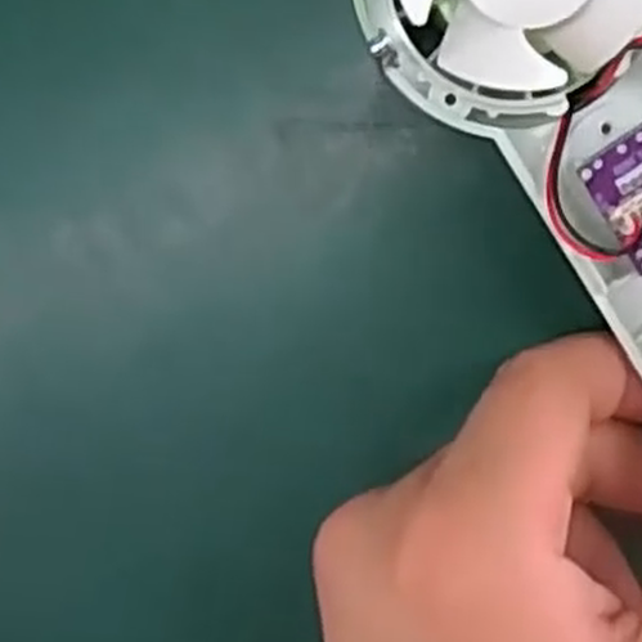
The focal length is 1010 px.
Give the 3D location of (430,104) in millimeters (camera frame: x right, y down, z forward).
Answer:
(21, -42, 192)

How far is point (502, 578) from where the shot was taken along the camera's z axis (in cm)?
16.3

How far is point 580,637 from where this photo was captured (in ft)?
0.550

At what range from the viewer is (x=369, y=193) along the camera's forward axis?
0.228 m

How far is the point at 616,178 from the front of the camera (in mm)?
193

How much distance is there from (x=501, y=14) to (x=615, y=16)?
0.068ft

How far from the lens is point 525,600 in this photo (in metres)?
0.164

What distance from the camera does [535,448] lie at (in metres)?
0.175

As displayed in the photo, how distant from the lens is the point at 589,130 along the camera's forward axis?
0.200 metres

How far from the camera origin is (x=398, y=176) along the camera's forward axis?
228mm

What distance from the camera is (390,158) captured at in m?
0.227

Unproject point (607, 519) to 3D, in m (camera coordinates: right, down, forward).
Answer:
(0.064, 0.044, 0.222)

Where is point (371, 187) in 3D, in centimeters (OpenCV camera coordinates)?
(1.2, -3.0, 22.8)
